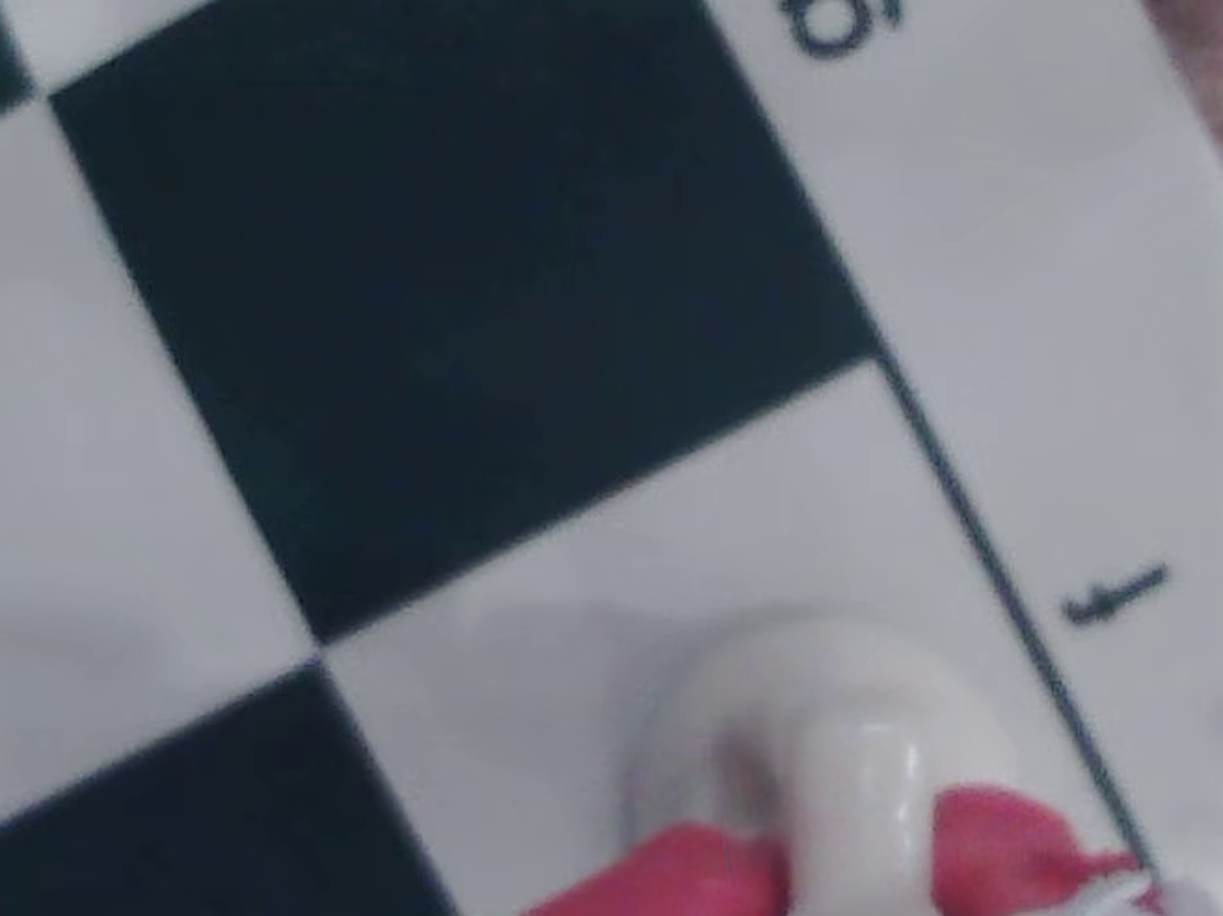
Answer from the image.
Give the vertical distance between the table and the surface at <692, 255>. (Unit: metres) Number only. 0.000
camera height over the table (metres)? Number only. 0.131
